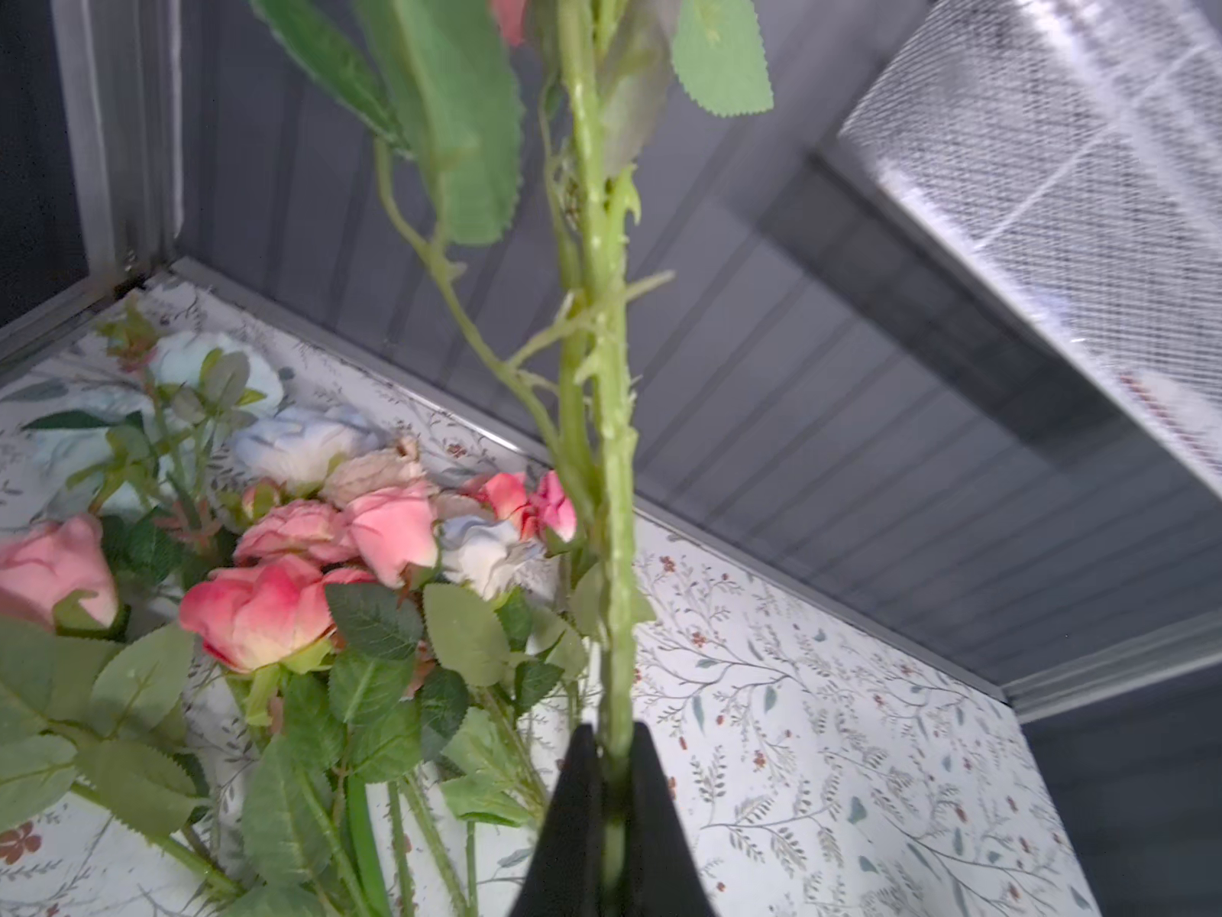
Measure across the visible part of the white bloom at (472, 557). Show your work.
True size ≈ 4.7 cm
Endpoints: (454, 581), (503, 521)
Size in pixels = √((503 − 454)² + (581 − 521)²) = 77 px
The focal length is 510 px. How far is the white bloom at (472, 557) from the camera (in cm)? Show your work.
Distance from the camera = focal length × true size ÷ size in pixels = 510 × 4.7 ÷ 77 = 31.1 cm
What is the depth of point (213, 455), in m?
0.33
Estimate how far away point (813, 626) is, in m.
0.61
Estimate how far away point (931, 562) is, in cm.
63.0
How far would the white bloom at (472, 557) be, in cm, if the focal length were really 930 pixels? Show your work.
Distance from the camera = focal length × true size ÷ size in pixels = 930 × 4.7 ÷ 77 = 56.8 cm
